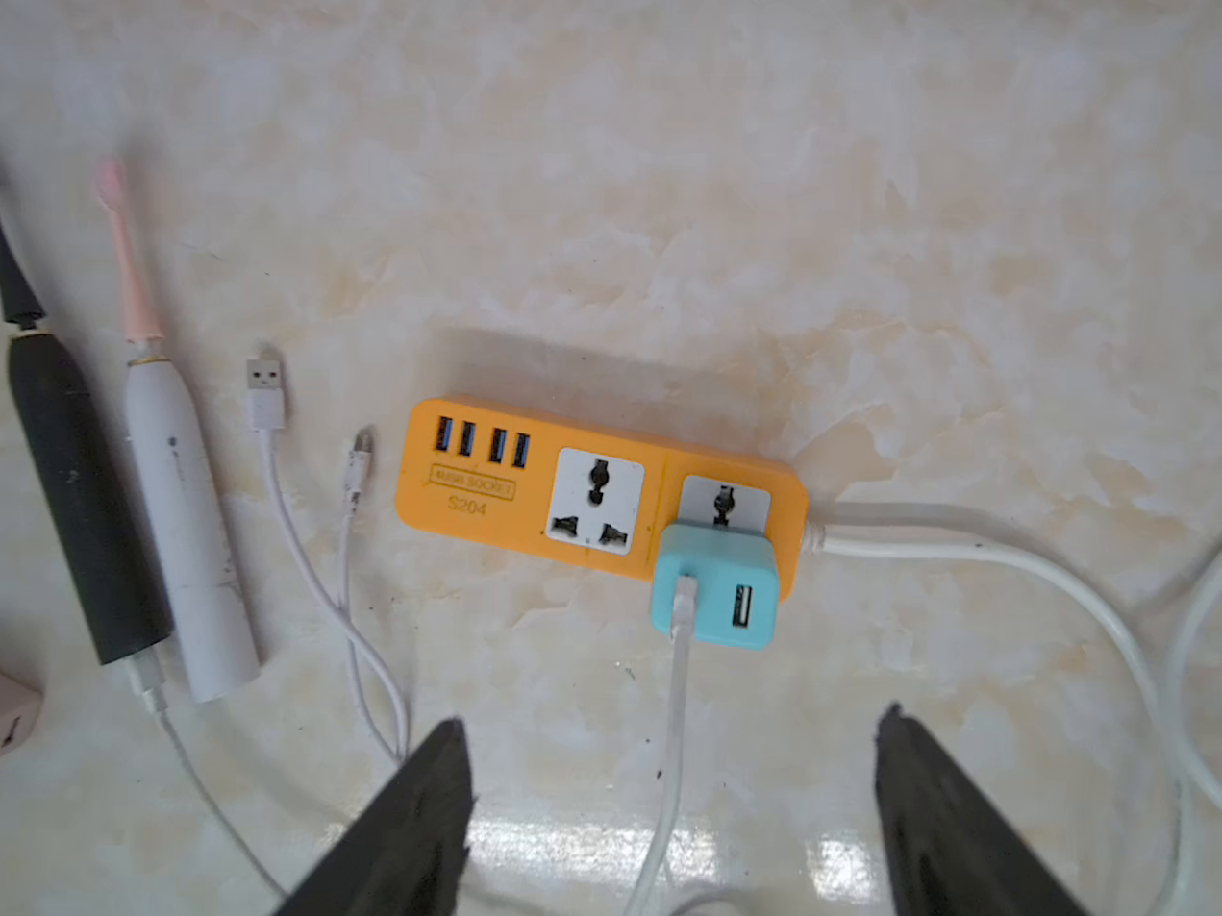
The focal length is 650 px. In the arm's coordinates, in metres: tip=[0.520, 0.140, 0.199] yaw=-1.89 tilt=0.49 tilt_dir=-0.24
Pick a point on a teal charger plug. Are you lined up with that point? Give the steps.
Teal charger plug: at (732, 568)
Where the gripper would land: (692, 588)
Gap right in the picture ≈ 0.012 m
Gap up in the picture ≈ 0.006 m
Picture right, in the arm's axes = (cos(yaw), sin(yaw)) = (cos(-1.89), sin(-1.89)) = (-0.314, -0.949)
Picture up, in the arm's axes = (-sin(yaw), cos(yaw)) = (0.949, -0.314)
Move = gap right · picture right + gap up · picture up = 0.012 · (-0.314, -0.949) + 0.006 · (0.949, -0.314) = (0.002, -0.013) m
New position = tip + move = (0.520, 0.140) + (0.002, -0.013) = (0.522, 0.127) m
Distance to move = √(0.002² + (-0.013)²) = 0.013 m
Lined up (within 0.02 m)? 0.013 < 0.02, so yes
